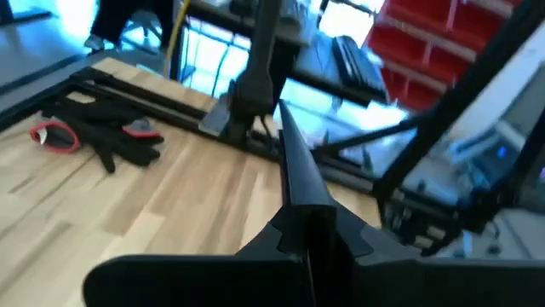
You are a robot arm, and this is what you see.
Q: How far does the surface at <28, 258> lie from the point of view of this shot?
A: 0.342 m.
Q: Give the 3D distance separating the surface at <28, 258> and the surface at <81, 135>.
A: 0.216 m.
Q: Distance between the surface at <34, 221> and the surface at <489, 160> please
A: 1.953 m.
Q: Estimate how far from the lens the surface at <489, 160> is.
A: 1.558 m.
